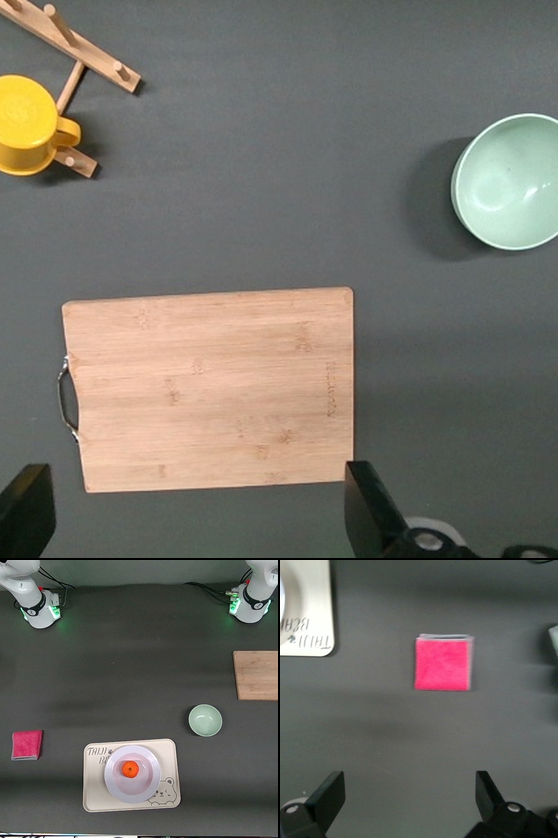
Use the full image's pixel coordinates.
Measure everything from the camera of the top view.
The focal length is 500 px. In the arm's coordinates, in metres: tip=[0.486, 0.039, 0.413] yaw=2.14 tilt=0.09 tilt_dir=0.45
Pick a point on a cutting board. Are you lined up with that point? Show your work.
Cutting board: at (209, 389)
Going straight down, the gripper lands at: (226, 298)
Offset right in the image ≈ -0.023 m
Offset up in the image ≈ -0.108 m
Image right, in the arm's axes = (cos(yaw), sin(yaw)) = (cos(2.14), sin(2.14)) = (-0.539, 0.842)
Image up, in the arm's axes = (-sin(yaw), cos(yaw)) = (-0.842, -0.539)
Move = offset right × image right + offset up × image up = -0.023 × (-0.539, 0.842) + (-0.108) × (-0.842, -0.539) = (0.103, 0.039) m
New position = tip + move = (0.486, 0.039) + (0.103, 0.039) = (0.589, 0.078) m
Length of the move = √(0.103² + 0.039²) = 0.110 m
Lined up (within 0.02 m)? 0.110 ≥ 0.02, so no
